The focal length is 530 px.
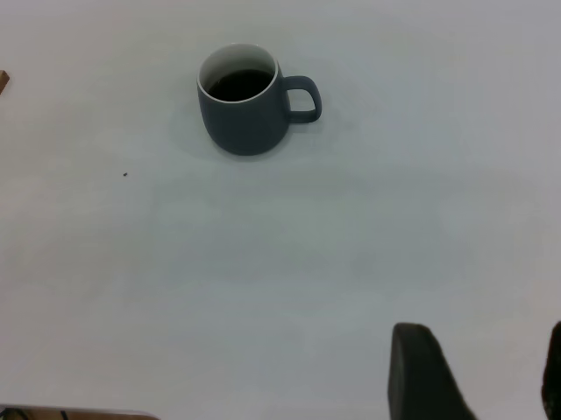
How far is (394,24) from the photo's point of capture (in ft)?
2.145

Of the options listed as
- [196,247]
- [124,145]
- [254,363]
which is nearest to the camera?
[254,363]

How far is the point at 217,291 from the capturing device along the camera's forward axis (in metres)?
0.504

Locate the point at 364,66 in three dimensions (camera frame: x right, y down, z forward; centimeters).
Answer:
(10.3, -17.4, 62.6)

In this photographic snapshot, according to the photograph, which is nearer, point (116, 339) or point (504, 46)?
point (116, 339)

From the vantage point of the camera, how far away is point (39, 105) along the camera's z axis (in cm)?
63.0

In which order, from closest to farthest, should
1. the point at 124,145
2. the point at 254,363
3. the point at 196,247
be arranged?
1. the point at 254,363
2. the point at 196,247
3. the point at 124,145

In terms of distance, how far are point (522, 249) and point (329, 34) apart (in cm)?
33.8

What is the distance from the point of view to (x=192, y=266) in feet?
1.701

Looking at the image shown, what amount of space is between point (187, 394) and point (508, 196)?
1.175ft

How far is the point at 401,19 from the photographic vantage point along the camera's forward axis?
0.657 meters

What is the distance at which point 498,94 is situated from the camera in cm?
59.2

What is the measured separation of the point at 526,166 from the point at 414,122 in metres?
0.122

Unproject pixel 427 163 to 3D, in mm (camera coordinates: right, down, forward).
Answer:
(157, -53, 556)

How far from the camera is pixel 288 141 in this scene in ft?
1.909

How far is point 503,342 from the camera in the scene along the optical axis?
1.520 feet

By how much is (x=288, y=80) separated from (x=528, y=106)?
0.263 m

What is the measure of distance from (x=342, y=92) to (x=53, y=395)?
1.397 ft

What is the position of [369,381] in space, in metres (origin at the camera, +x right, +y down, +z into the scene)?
(0.080, 0.143, 0.455)

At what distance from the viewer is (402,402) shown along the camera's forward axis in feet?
0.314

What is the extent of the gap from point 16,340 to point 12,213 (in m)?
0.139

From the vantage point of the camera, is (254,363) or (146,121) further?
(146,121)

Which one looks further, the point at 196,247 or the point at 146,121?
the point at 146,121
